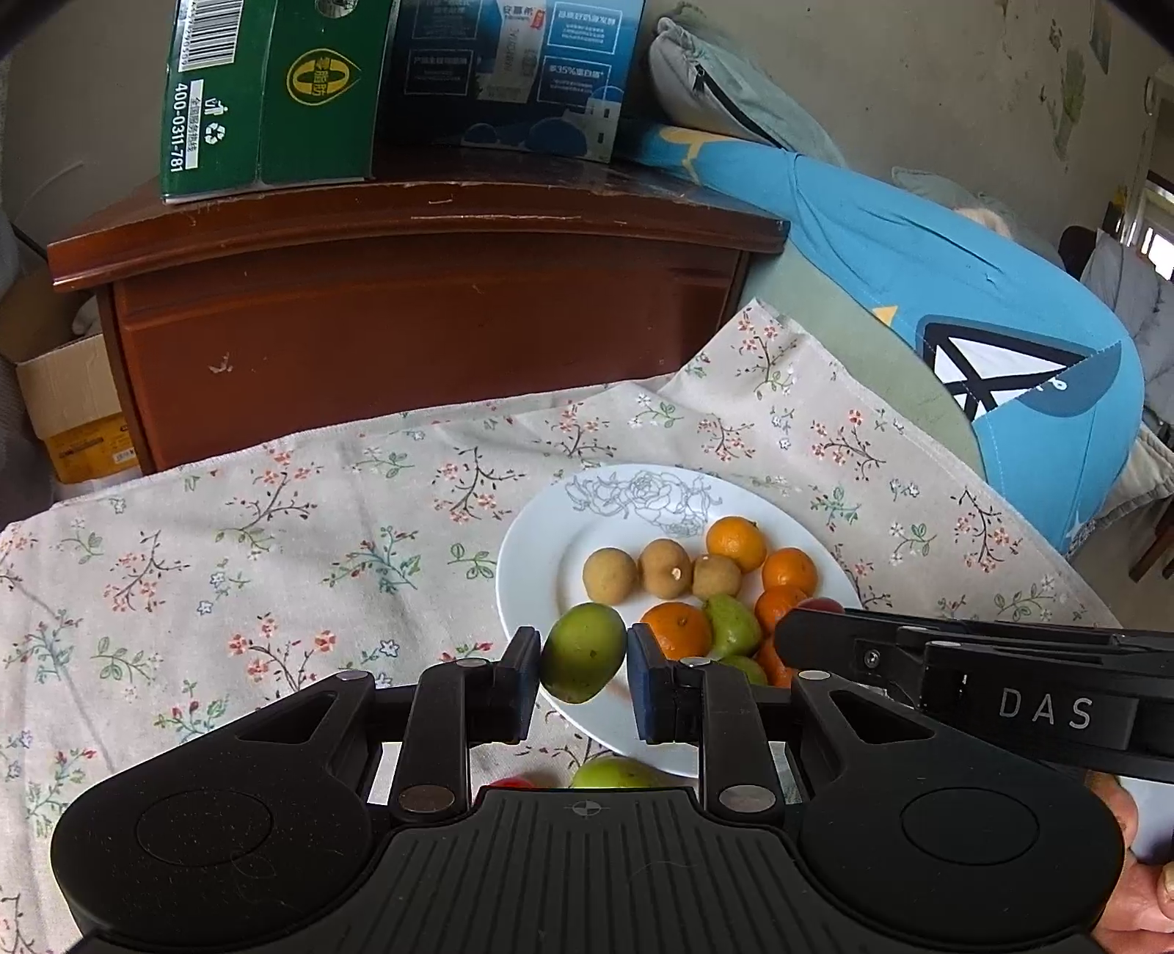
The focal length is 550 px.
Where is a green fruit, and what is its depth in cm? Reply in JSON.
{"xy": [585, 647], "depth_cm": 14.1}
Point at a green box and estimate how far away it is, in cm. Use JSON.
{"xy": [315, 94], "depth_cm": 17.9}
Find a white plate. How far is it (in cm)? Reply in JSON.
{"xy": [625, 505], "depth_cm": 32.2}
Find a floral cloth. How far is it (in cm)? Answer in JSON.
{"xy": [169, 604], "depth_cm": 21.3}
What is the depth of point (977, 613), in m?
0.287
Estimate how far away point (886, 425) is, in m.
0.319
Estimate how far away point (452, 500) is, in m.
0.306
